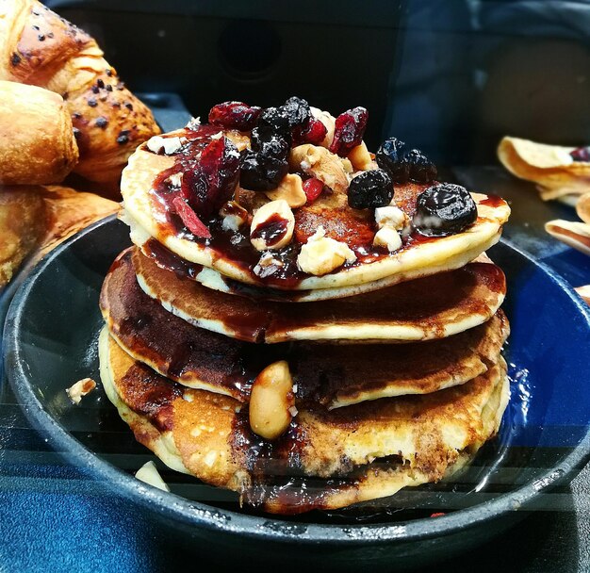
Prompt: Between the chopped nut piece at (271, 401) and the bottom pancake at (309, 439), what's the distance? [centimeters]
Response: 1.4 cm

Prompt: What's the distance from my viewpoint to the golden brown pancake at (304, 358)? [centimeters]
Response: 21.2 cm

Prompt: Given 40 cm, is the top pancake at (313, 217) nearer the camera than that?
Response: yes

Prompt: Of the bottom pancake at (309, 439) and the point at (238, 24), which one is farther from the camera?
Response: the point at (238, 24)

